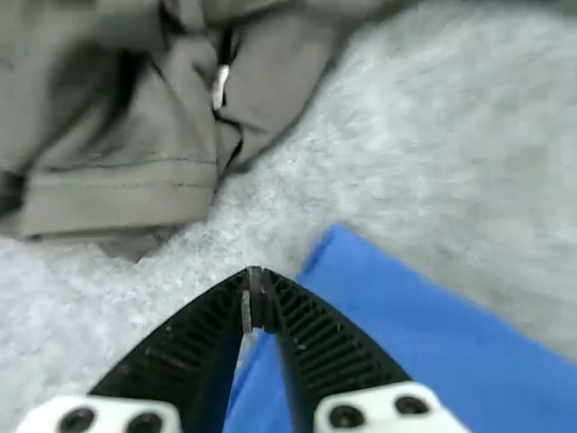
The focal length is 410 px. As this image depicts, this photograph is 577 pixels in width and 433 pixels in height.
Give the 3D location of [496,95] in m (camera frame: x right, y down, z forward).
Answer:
(0.072, -0.038, 0.135)

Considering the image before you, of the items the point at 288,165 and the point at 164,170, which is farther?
the point at 288,165

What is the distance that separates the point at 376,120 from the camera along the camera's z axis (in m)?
0.137

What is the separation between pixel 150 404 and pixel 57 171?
0.061m

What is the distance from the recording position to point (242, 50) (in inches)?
4.50

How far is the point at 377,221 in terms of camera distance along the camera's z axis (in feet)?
0.476

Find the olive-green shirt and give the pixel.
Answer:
(117, 117)

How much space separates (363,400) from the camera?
7.4 cm

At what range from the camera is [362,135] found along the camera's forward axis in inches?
5.42

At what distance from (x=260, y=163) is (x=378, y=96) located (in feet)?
0.147

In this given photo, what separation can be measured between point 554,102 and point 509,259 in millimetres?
56

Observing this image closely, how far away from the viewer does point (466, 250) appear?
0.149 m

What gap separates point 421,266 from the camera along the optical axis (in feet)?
0.491

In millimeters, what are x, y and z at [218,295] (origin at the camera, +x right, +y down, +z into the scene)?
(-16, 23, 111)

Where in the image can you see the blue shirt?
(433, 343)

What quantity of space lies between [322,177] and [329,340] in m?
0.063

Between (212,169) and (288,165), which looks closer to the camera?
(212,169)

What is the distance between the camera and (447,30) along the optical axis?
12.9 cm

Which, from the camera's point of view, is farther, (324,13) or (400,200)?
(400,200)
